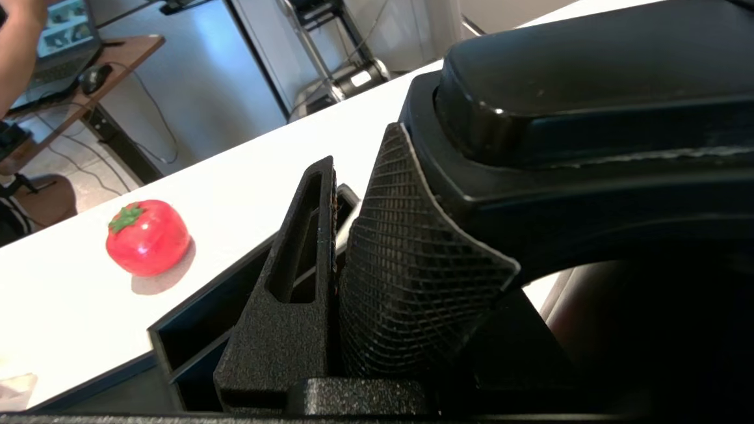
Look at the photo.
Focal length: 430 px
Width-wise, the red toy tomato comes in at 7.3 centimetres.
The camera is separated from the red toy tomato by 40.0 centimetres.
